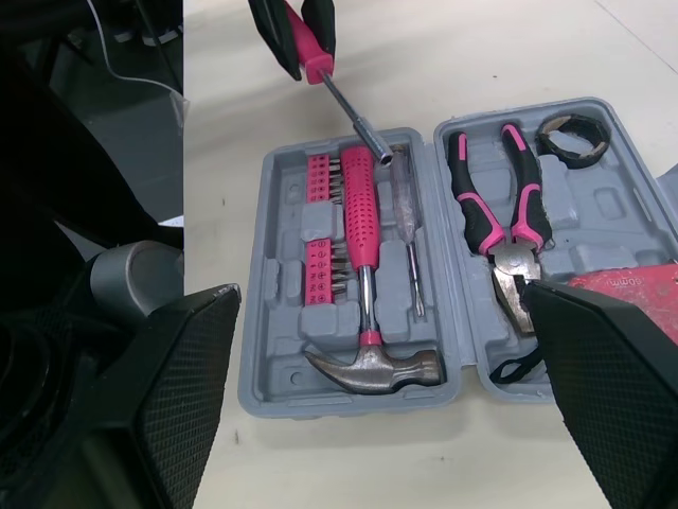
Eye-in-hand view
How far away does the tool case seen at column 610, row 214 sit from the point where this was shot?
Options: 4.5 inches | 10.3 inches | 6.8 inches
-> 10.3 inches
Measure the width of the pink hammer handle seen at column 356, row 158 from the image.
Options: 0.4 inches | 0.8 inches | 1.6 inches
-> 0.8 inches
How far back from the lens is the pink hammer handle seen at column 356, row 158?
Options: 12.2 inches | 25.2 inches | 17.6 inches | 8.5 inches
-> 12.2 inches
The pliers seen at column 514, row 259 — depth?
Options: 6.5 inches | 9.6 inches
-> 9.6 inches
